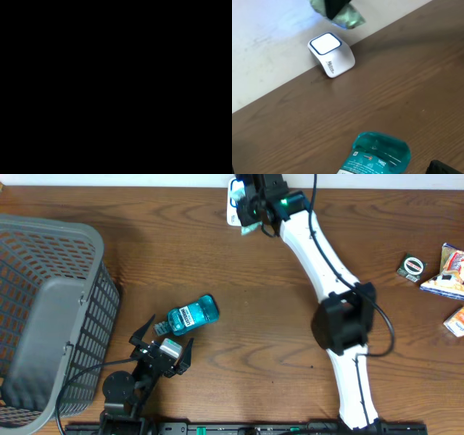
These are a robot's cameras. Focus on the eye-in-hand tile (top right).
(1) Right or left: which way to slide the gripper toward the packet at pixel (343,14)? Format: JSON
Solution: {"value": "right"}
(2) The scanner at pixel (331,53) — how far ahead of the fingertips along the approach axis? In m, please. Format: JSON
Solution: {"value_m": 0.426}
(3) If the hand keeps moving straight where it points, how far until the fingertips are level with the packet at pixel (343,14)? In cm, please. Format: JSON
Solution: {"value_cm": 32.3}
